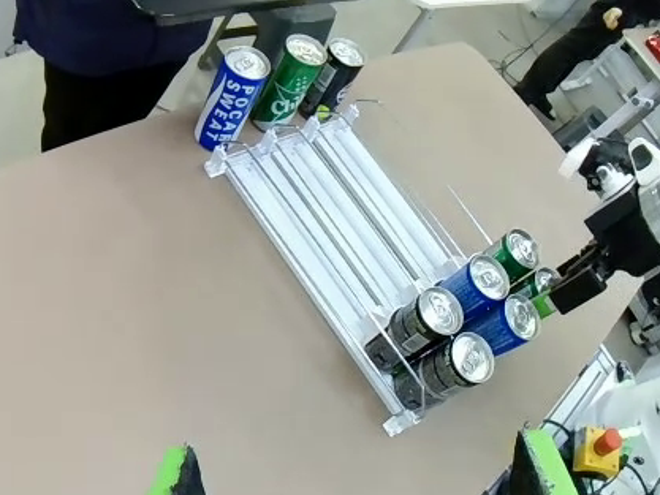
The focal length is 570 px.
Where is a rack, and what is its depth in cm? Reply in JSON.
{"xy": [363, 245], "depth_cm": 70.0}
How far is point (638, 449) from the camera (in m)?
0.889
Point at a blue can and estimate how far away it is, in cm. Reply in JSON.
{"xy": [242, 75], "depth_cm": 57.8}
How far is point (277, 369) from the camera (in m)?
0.592
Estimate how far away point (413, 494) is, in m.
0.593
